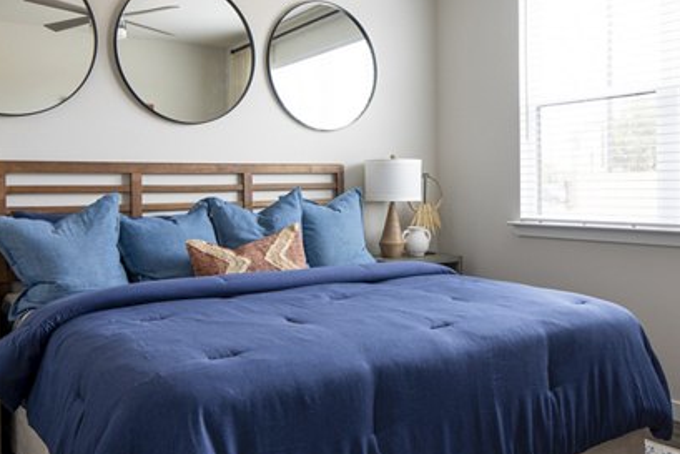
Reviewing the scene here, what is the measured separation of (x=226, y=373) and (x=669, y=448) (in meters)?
2.09

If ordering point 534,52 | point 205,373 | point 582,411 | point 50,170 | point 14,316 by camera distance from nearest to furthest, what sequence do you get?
point 205,373 → point 582,411 → point 14,316 → point 50,170 → point 534,52

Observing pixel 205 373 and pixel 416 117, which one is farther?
pixel 416 117

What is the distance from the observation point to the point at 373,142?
4.30 m

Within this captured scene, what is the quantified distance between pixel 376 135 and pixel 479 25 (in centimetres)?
90

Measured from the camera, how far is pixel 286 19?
12.8ft

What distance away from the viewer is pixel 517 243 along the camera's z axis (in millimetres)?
3976

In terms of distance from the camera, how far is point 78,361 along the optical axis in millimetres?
1912

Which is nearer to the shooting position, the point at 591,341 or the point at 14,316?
the point at 591,341

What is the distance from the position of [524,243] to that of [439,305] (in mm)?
1760

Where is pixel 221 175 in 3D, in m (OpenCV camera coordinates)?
(-0.63, -0.28, 3.73)

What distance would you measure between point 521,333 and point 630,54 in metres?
1.98

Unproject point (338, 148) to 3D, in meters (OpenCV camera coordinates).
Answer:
(-0.01, -0.47, 4.16)

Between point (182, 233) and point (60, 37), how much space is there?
3.55ft

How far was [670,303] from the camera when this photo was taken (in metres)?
3.21

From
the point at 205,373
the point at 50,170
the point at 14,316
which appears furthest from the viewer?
the point at 50,170

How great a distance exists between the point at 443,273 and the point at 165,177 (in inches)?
59.1

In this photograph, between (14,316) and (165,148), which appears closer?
(14,316)

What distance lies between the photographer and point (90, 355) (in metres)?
1.89

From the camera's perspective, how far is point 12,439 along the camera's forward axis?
2.79m

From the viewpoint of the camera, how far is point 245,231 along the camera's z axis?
129 inches

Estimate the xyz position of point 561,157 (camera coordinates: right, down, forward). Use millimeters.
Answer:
(1213, -383, 3778)

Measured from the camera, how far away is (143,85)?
11.4ft
